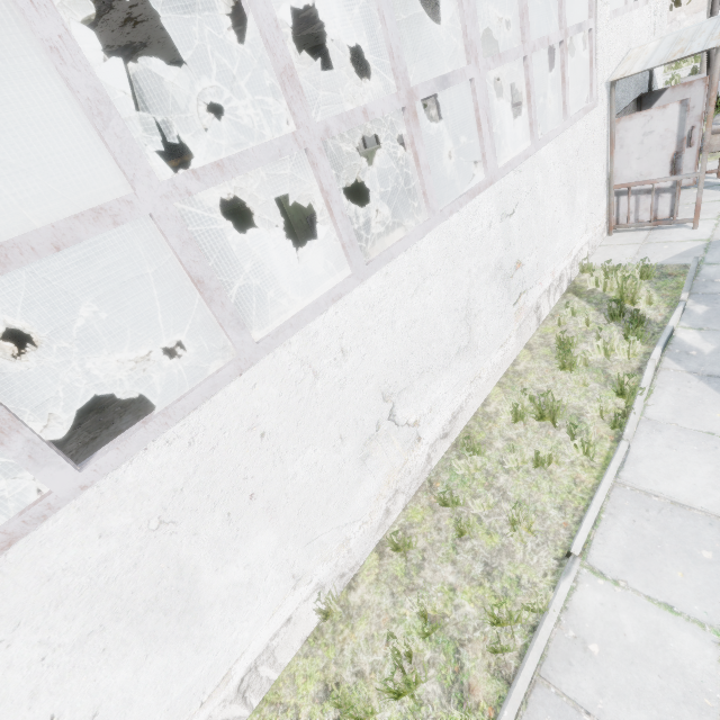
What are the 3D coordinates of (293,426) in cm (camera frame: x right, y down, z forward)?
(-57, 57, 306)

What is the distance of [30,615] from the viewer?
2023 mm

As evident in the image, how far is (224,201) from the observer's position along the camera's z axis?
19.9m

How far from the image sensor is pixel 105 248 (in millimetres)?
7266

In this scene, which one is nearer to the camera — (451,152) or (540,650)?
(540,650)

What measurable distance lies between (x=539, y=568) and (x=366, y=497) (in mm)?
1760

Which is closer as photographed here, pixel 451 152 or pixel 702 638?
pixel 702 638

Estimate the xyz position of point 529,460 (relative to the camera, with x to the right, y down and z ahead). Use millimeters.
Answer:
(2003, 1191, 4258)

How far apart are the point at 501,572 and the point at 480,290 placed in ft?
10.7

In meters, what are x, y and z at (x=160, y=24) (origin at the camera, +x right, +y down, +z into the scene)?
(-4.18, -7.03, 7.53)

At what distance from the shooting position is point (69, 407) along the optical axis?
11.1 meters

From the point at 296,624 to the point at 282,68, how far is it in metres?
4.70

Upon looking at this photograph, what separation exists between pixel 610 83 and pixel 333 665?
997 cm

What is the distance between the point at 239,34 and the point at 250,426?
11.9 meters

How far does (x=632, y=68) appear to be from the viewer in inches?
256

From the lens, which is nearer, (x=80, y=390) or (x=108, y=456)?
(x=108, y=456)

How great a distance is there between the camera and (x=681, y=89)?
25.8 ft

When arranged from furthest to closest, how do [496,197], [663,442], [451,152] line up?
1. [451,152]
2. [496,197]
3. [663,442]

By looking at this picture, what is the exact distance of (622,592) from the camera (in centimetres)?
304

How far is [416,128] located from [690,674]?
16.2 feet

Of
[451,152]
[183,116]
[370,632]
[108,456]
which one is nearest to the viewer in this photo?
[108,456]

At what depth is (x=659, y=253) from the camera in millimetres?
6914

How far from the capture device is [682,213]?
788cm
